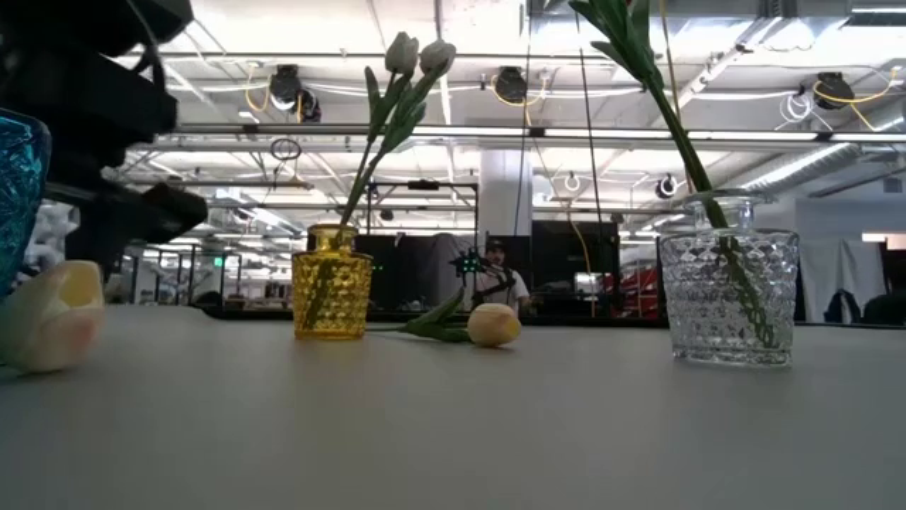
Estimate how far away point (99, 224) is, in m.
0.281
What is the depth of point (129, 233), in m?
0.288
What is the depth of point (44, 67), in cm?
24.1
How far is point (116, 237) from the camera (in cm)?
28.2
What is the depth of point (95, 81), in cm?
23.4
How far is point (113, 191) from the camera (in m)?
0.302
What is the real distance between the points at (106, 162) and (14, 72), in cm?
6.1
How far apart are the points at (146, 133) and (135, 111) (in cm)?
1.2
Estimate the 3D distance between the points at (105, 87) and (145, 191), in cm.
9.4
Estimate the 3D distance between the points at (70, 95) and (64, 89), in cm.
0.4
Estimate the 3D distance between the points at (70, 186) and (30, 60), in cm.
7.3
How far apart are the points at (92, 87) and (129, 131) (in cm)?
3.0
